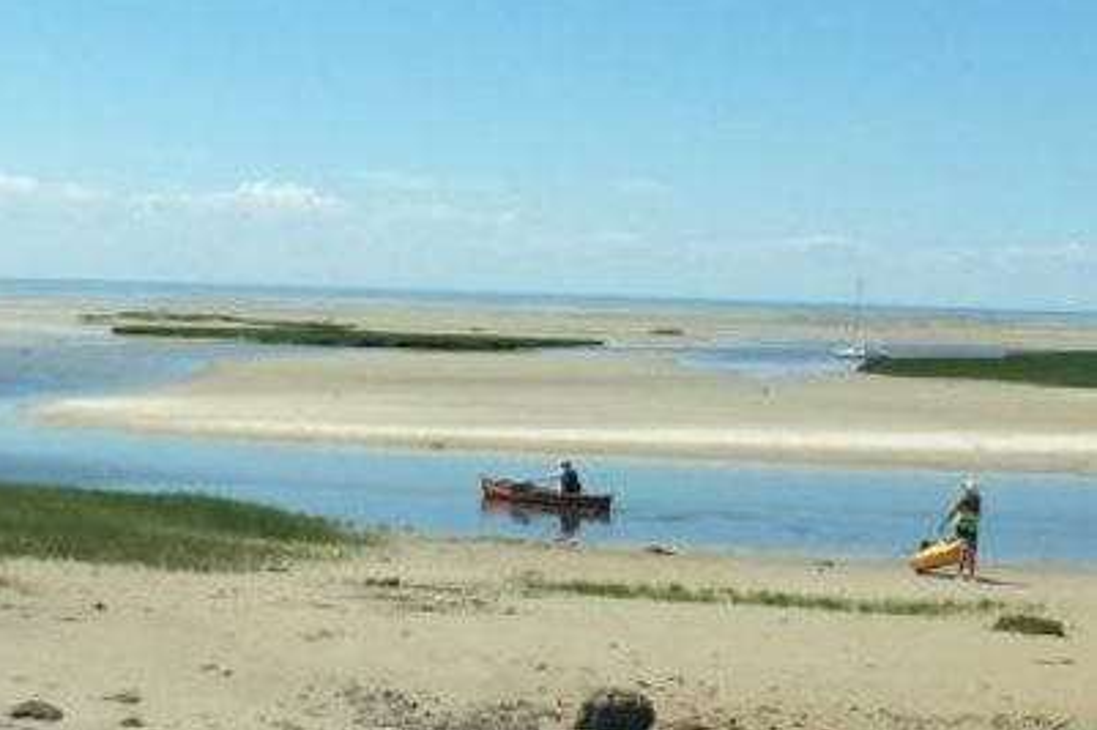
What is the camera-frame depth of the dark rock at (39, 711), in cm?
1412.5
